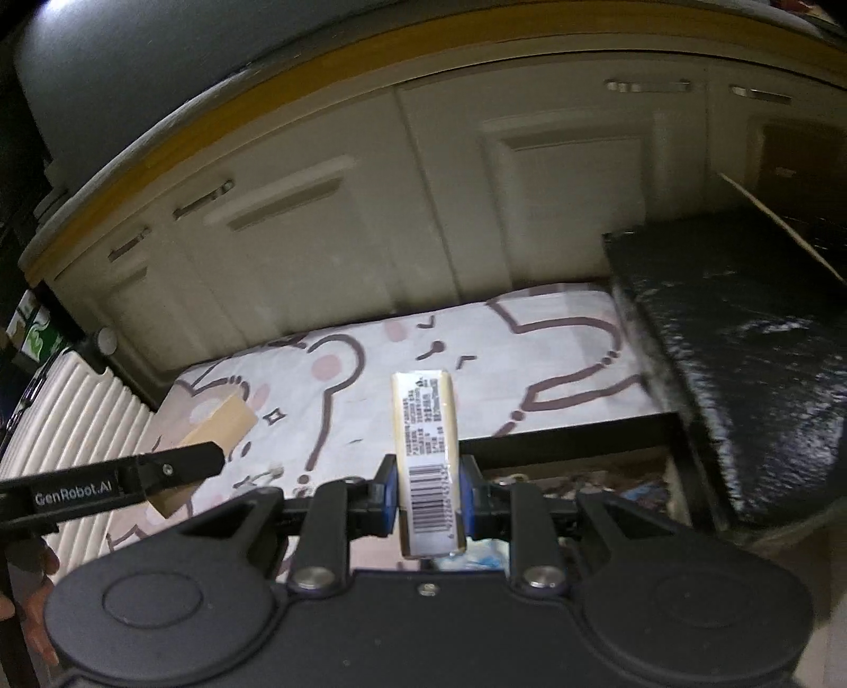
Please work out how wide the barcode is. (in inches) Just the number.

0.4

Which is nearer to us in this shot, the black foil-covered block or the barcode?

barcode

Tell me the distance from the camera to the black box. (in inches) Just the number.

11.5

